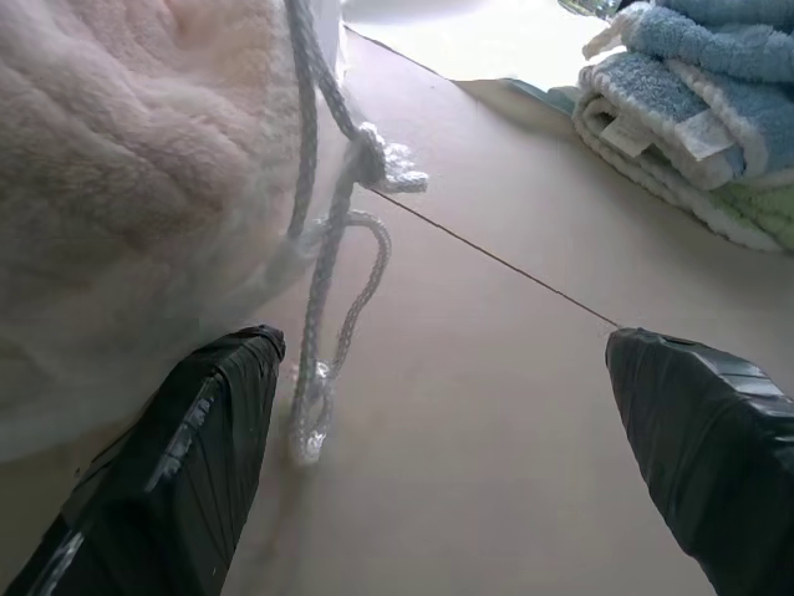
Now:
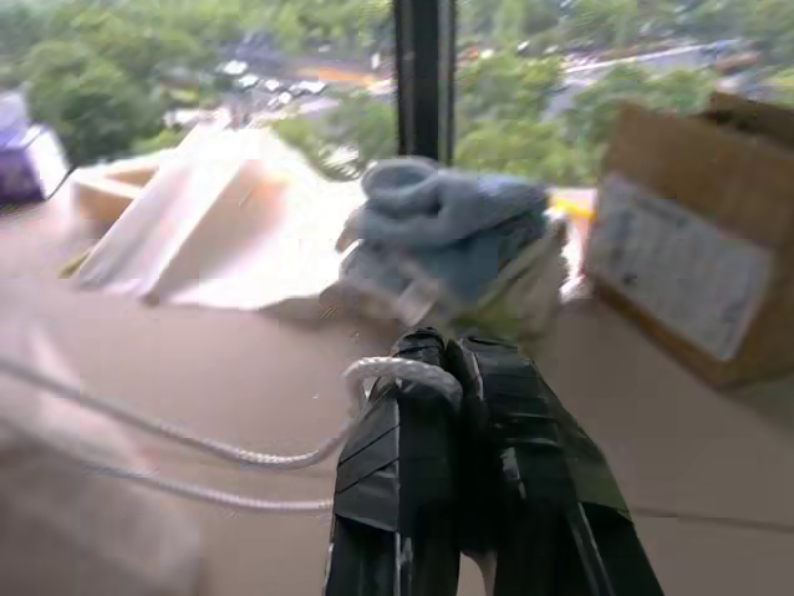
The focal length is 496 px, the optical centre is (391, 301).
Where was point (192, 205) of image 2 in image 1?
out of view
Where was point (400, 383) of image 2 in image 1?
on the gripper
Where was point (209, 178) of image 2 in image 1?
out of view
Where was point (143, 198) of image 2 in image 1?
out of view
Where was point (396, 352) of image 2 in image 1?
on the gripper
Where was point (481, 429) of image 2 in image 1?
on the gripper
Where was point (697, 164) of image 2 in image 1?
out of view
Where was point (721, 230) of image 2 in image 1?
out of view
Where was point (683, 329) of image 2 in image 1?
out of view
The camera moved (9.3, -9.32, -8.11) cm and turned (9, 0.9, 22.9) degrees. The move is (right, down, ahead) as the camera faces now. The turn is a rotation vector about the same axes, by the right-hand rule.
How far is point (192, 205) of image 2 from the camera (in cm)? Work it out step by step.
Same point in image 1: out of view, so can't triangulate
Estimated depth ≈ 41.0 cm
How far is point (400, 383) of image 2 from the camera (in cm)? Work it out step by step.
Same point in image 1: it moves with the camera, so can't triangulate
Estimated depth ≈ 7.1 cm
